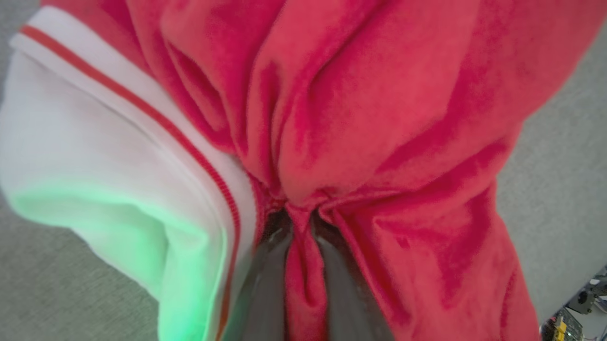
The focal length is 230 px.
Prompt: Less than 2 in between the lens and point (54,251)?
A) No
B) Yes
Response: A)

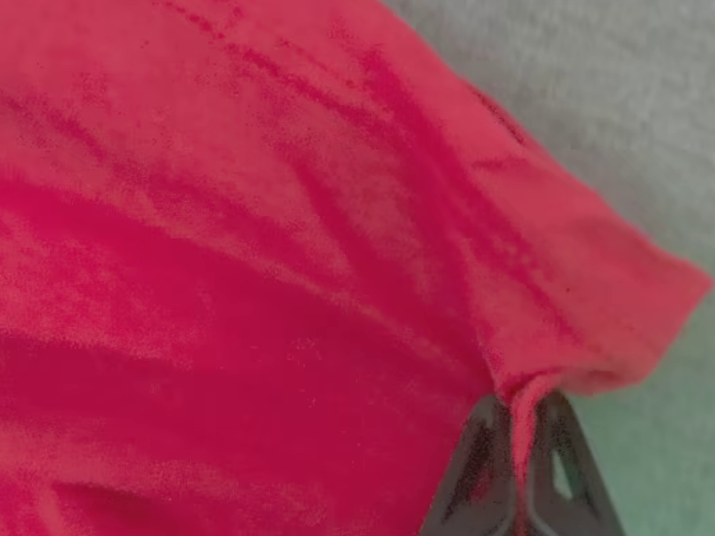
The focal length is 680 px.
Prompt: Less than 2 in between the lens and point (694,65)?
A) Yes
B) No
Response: B)

